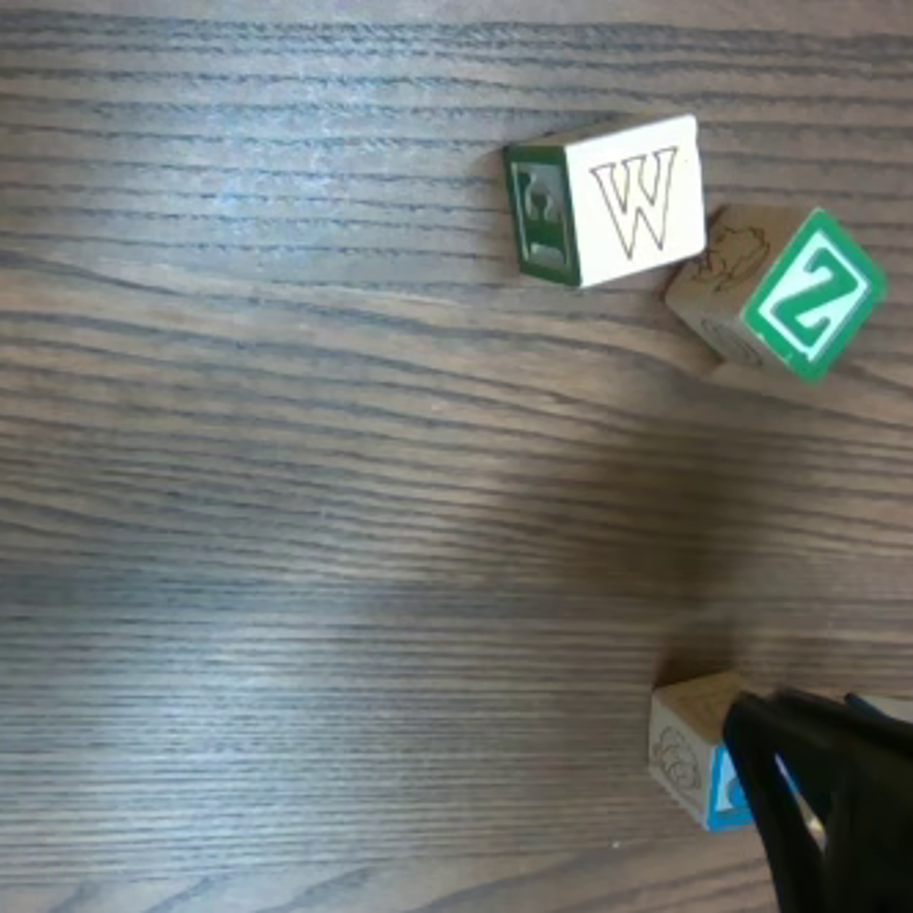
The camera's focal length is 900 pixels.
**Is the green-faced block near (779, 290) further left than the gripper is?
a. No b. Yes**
a. No

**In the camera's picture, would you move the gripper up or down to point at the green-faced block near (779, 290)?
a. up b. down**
a. up

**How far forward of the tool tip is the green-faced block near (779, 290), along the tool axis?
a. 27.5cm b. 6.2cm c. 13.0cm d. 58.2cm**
c. 13.0cm

